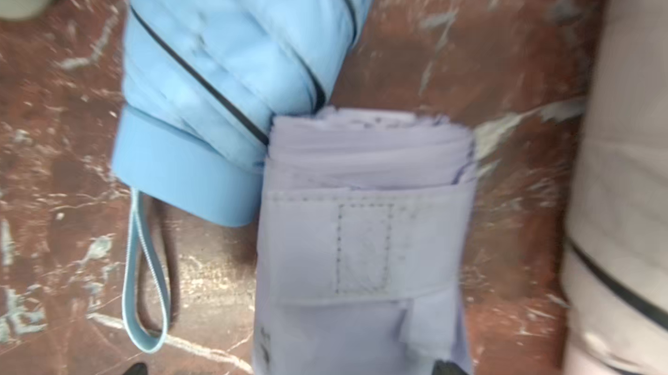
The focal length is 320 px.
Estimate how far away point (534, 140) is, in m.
0.118
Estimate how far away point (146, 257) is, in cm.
14.1
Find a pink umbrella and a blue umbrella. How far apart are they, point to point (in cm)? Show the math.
Pink umbrella: at (654, 165), depth ≈ 8.8 cm
Blue umbrella: at (240, 43), depth ≈ 8.6 cm
Offset in the image plane ≈ 11.9 cm
Depth offset = 8.8 − 8.6 = 0.2 cm
Total distance = √(offset in the image plane² + depth offset²) = √(11.9² + 0.2²) = 11.9 cm
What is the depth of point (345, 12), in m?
0.089
